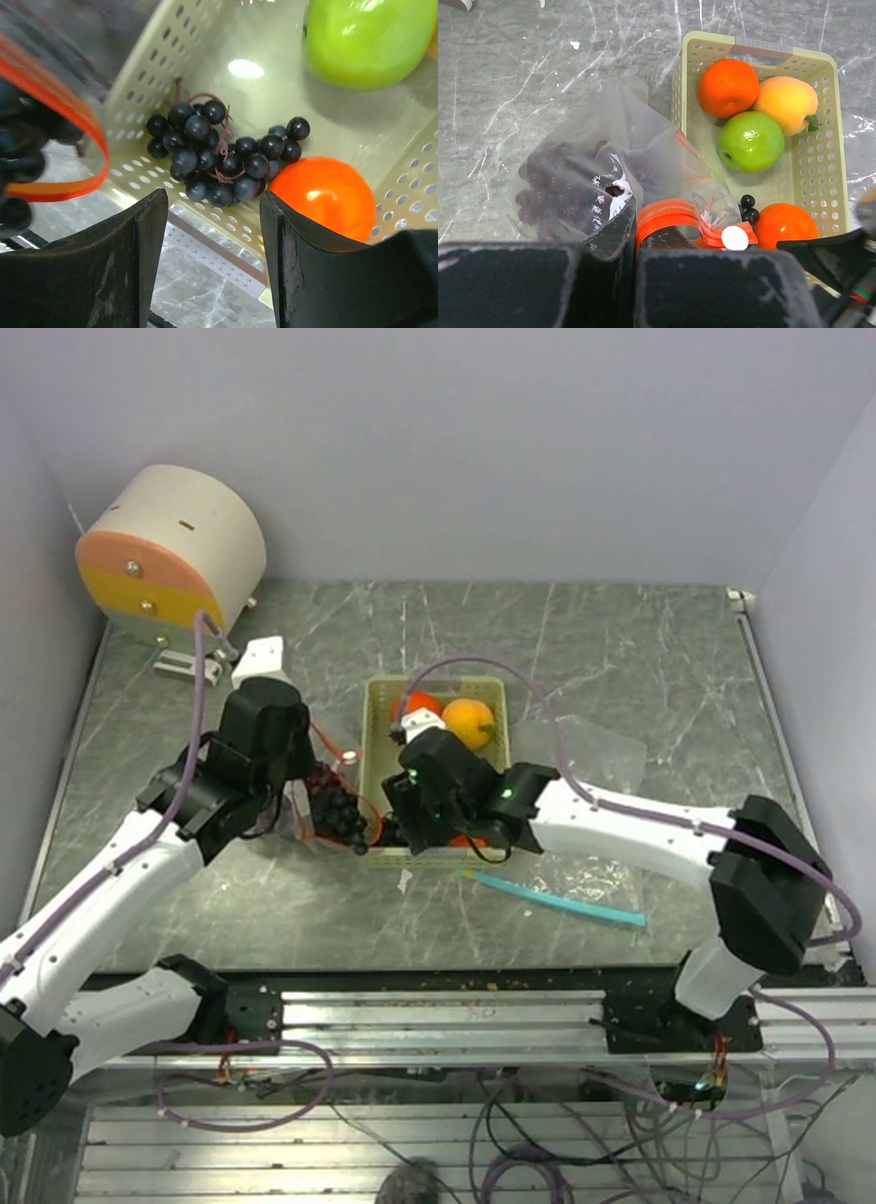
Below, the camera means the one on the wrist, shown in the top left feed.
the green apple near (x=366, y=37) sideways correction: right by 0.084 metres
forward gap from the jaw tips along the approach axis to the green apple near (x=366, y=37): 0.070 metres
